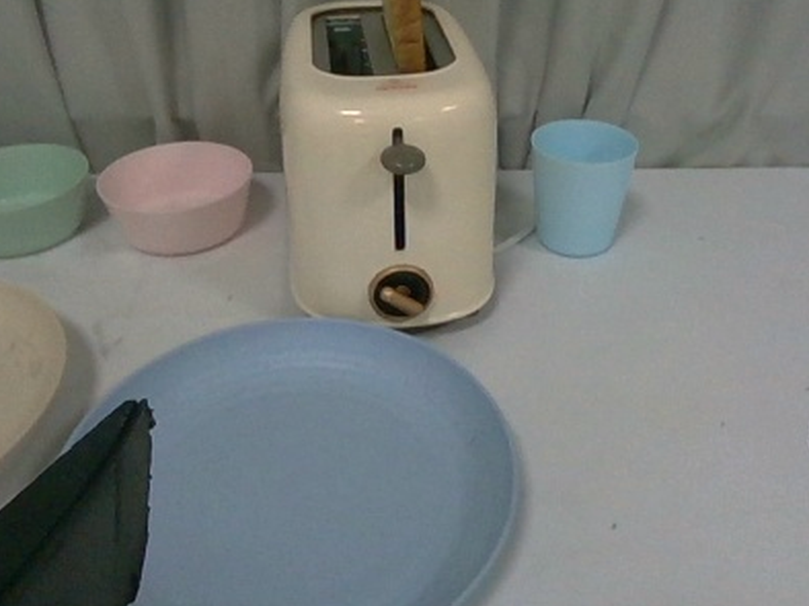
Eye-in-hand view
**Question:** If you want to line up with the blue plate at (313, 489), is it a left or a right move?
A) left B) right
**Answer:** A) left

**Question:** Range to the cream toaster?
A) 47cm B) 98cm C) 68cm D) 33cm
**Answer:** A) 47cm

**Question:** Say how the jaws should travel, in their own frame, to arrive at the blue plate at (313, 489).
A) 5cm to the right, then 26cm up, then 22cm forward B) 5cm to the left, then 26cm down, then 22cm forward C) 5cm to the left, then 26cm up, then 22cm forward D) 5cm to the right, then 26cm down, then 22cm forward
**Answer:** B) 5cm to the left, then 26cm down, then 22cm forward

